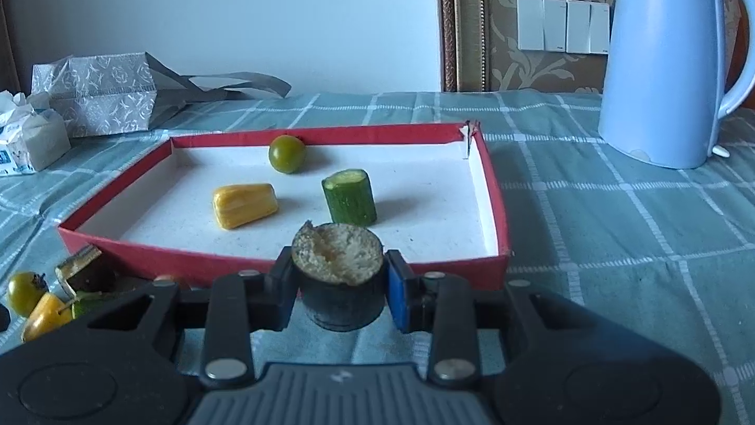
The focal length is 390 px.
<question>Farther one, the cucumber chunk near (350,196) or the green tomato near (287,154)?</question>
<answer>The green tomato</answer>
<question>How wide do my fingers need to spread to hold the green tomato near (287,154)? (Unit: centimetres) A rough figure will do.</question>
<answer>4cm</answer>
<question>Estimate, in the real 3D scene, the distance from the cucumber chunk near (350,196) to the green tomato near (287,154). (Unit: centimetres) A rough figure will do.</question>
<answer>11cm</answer>
